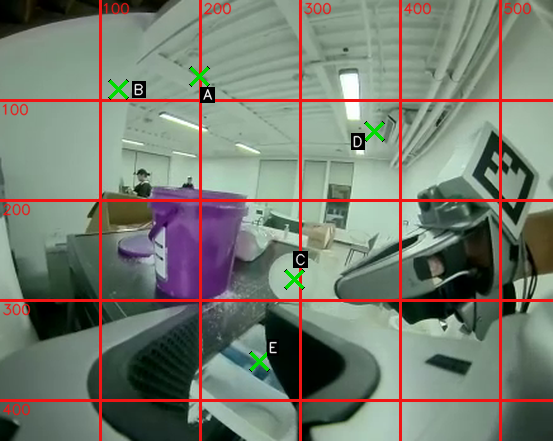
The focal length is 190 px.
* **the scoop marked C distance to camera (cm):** 17.6
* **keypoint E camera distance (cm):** 24.5
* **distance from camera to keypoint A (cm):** 223.7
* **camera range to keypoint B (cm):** 97.0
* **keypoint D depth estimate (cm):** 379.2
